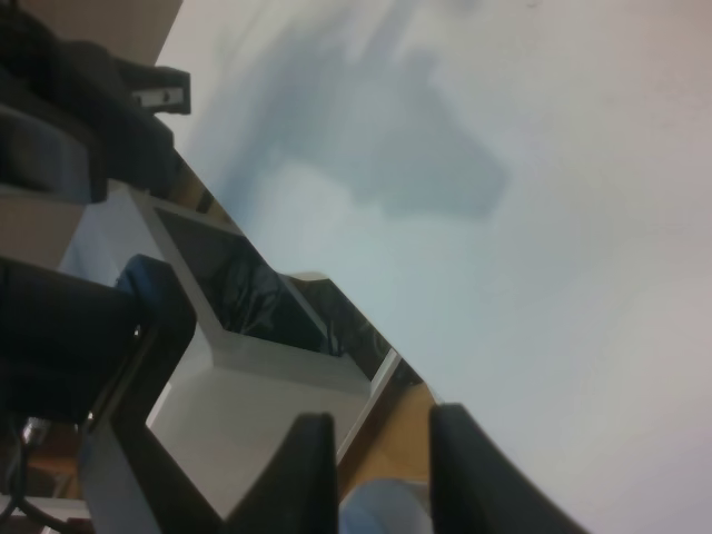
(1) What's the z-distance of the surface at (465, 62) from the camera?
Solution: 33.7 cm
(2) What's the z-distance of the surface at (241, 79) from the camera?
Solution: 55.3 cm
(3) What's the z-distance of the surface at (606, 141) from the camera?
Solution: 26.1 cm
